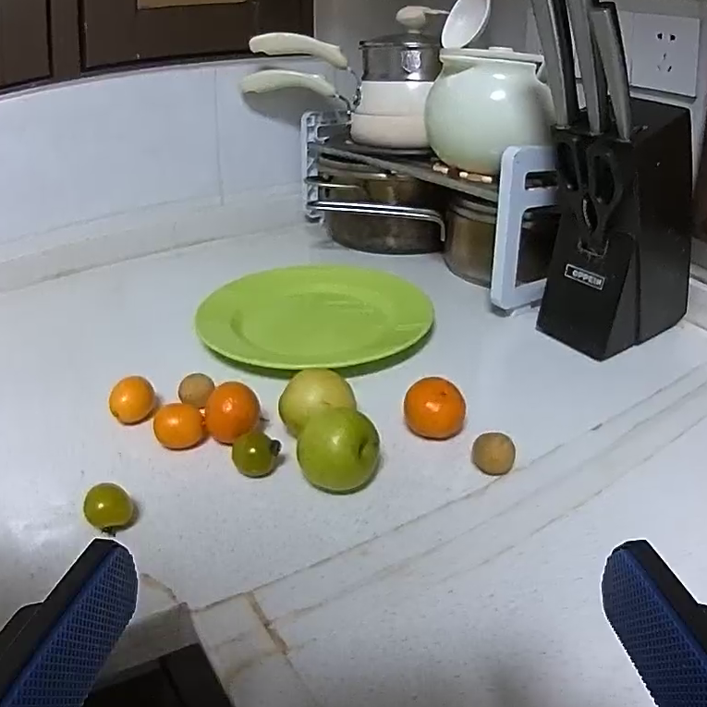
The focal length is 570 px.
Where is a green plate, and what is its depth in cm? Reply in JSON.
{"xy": [317, 315], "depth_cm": 54.4}
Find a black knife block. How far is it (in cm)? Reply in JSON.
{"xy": [615, 294], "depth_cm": 45.3}
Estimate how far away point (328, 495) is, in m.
0.339
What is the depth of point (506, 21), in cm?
64.7
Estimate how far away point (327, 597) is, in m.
0.273
